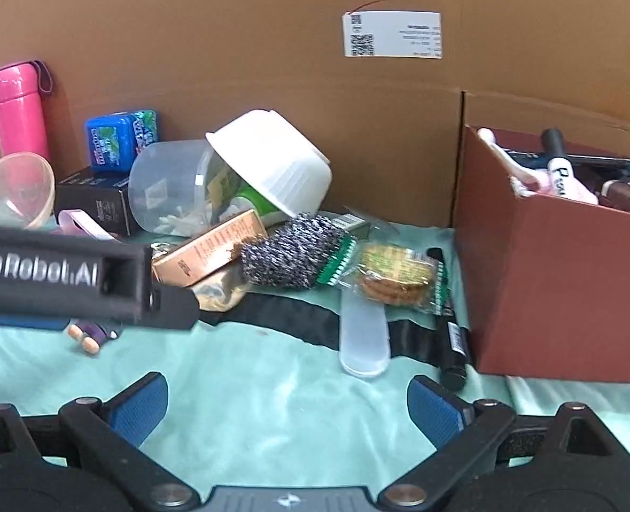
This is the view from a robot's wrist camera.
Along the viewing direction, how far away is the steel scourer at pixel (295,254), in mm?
254 mm.
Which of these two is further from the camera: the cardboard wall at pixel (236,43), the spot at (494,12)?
The cardboard wall at pixel (236,43).
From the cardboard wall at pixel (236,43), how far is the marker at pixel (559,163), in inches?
11.2 in.
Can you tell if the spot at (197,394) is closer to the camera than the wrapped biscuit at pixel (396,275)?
Yes.
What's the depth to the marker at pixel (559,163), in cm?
22.0 cm.
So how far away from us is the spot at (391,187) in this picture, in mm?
364 mm.
